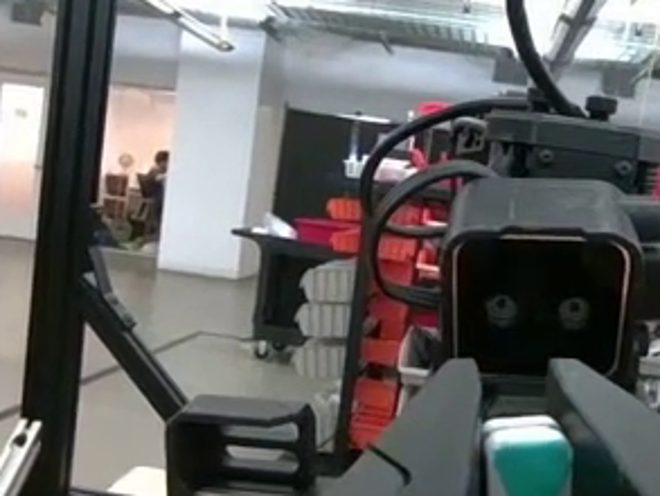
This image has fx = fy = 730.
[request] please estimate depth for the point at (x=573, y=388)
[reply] The depth is 8.8 cm.
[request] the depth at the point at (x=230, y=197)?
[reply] Roughly 540.4 cm.
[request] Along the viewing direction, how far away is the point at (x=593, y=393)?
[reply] 8.6 cm or so.
